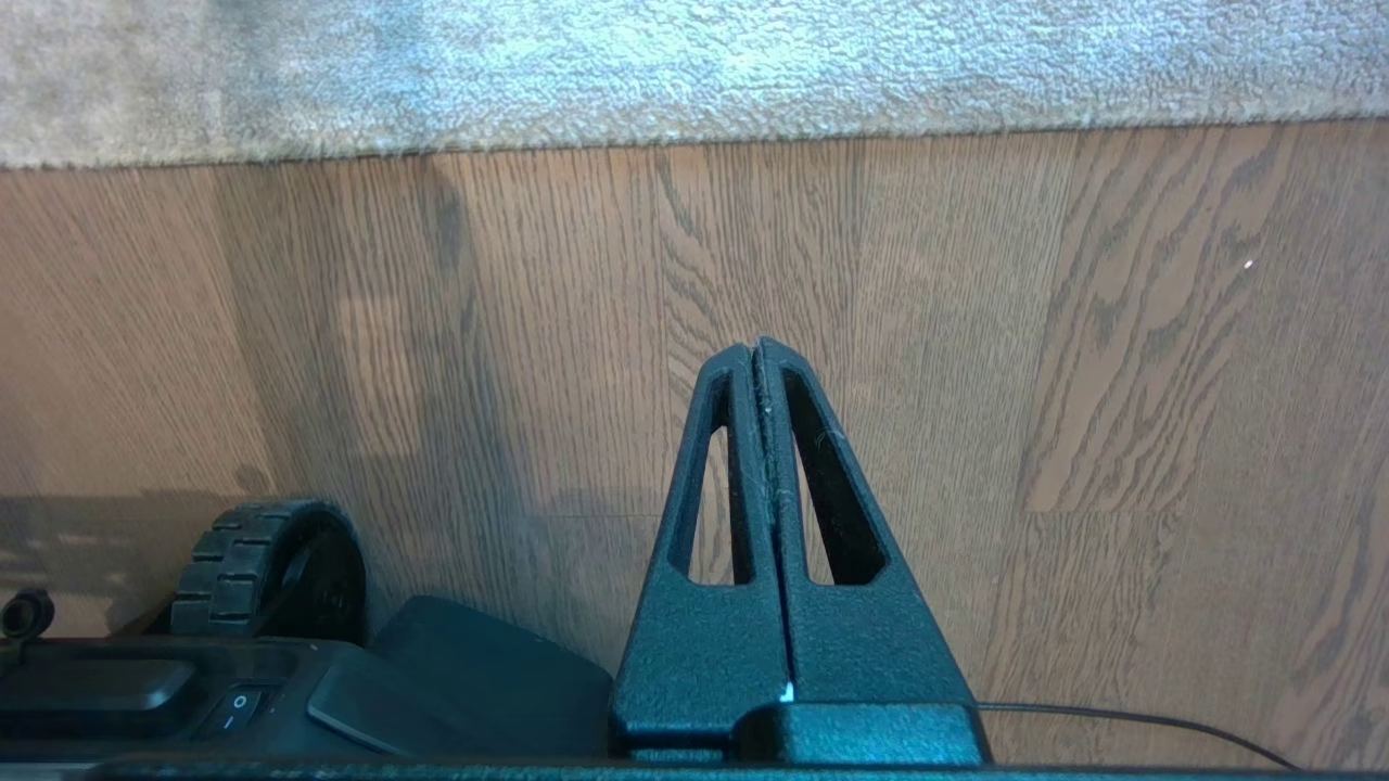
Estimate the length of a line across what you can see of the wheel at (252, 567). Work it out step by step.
Real size: about 11.8 cm
Opposite edges: (187, 565), (363, 572)
Apparent size = sqrt((363 - 187)^2 + (572 - 565)^2) = 176 px
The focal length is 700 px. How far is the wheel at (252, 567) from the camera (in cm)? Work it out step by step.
Distance from the camera = focal length * real size / apparent size = 700 * 11.8 / 176 = 46.9 cm
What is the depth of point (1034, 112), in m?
0.398
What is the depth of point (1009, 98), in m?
0.396
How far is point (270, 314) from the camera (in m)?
0.482
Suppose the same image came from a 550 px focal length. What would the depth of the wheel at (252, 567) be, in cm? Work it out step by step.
Distance from the camera = focal length * real size / apparent size = 550 * 11.8 / 176 = 36.9 cm
